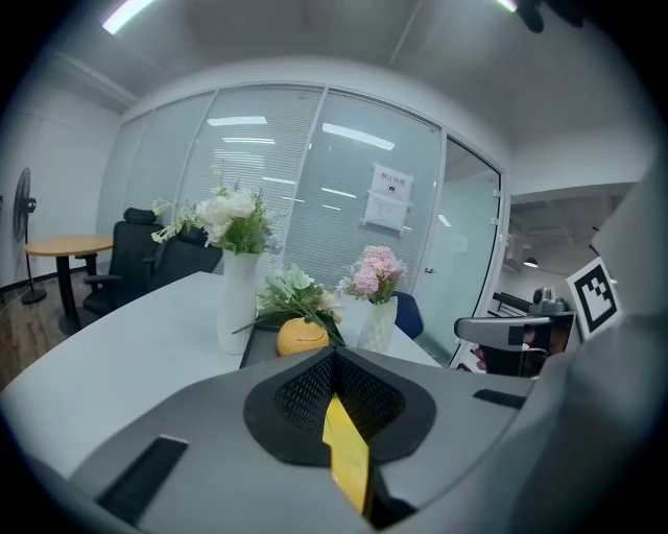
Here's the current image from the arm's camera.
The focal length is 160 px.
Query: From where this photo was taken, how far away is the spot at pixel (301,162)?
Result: 39.9 inches
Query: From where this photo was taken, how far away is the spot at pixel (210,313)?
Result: 16.1 inches
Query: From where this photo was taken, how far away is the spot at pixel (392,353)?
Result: 17.3 inches
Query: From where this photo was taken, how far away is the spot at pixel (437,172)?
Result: 42.9 inches
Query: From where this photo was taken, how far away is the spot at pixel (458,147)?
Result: 44.1 inches
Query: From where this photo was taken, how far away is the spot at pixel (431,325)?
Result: 67.6 inches
